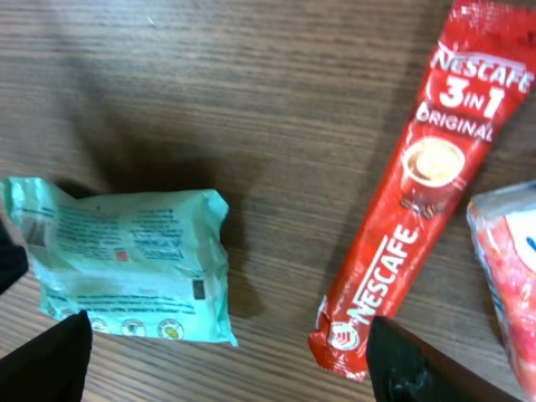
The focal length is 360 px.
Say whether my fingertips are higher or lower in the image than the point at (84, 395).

higher

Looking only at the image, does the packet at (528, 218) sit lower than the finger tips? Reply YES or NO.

NO

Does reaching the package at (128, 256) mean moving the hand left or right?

left

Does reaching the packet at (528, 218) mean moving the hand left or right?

right

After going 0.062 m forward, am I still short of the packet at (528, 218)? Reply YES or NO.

NO

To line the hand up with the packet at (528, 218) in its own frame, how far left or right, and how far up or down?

0.091 m right; 0.021 m up

